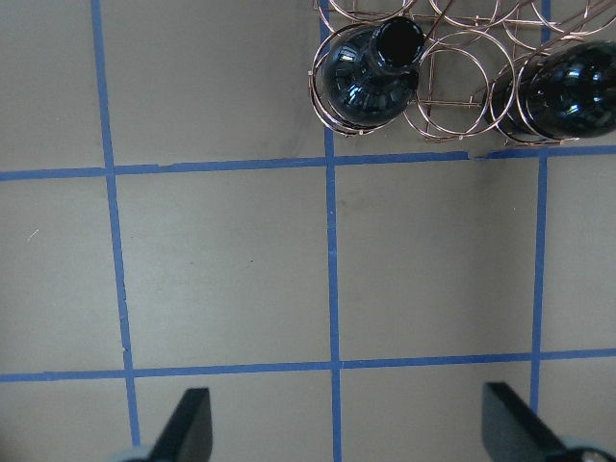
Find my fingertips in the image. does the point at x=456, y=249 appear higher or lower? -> In the image, the point at x=456, y=249 appears higher than the fingertips.
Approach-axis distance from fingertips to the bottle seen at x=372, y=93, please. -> Approximately 16.1 cm.
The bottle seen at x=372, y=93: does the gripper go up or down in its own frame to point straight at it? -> It's up.
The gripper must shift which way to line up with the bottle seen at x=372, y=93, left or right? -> Looks like right.
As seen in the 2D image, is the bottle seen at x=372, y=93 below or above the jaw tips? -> The bottle seen at x=372, y=93 appears above the jaw tips in the 2D image.
